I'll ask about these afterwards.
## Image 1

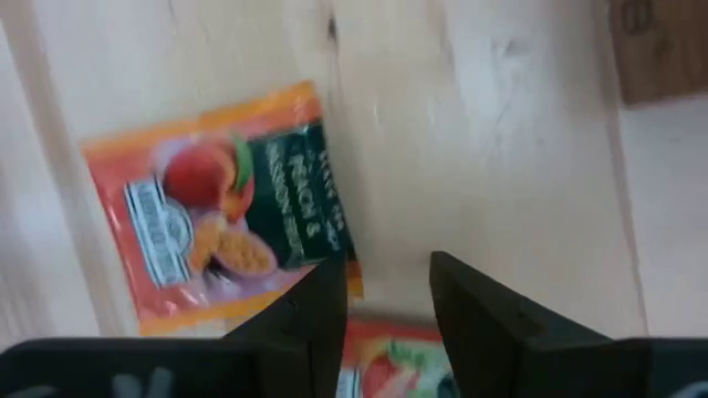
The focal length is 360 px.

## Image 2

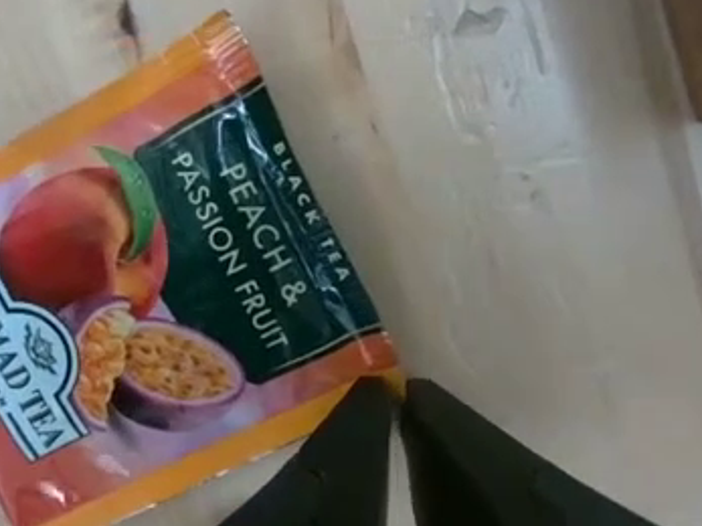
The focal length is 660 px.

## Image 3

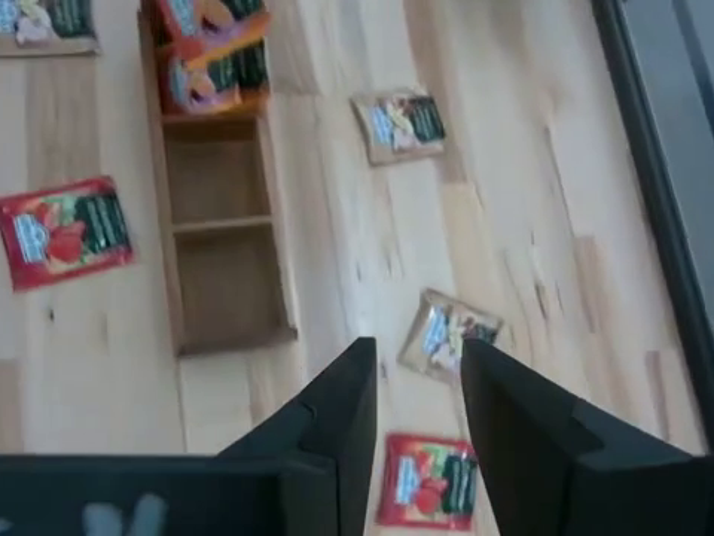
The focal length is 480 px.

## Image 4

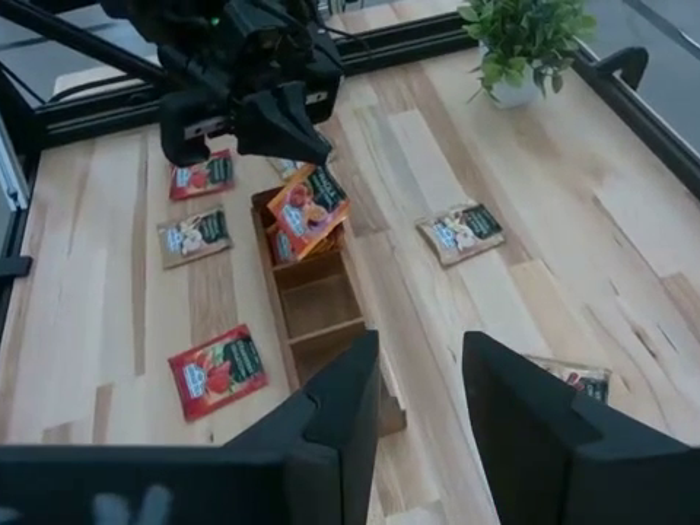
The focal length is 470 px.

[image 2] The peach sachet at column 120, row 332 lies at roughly 4 inches from the camera.
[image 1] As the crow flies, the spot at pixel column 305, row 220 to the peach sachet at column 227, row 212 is 1 inch.
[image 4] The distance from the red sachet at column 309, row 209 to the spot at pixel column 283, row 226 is 1 inch.
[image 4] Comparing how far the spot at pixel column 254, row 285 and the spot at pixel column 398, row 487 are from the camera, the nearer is the spot at pixel column 398, row 487.
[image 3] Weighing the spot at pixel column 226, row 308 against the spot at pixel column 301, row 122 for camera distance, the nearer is the spot at pixel column 226, row 308.
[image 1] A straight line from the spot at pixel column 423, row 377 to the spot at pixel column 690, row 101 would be 5 inches long.
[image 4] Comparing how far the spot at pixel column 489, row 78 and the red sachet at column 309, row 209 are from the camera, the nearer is the red sachet at column 309, row 209.
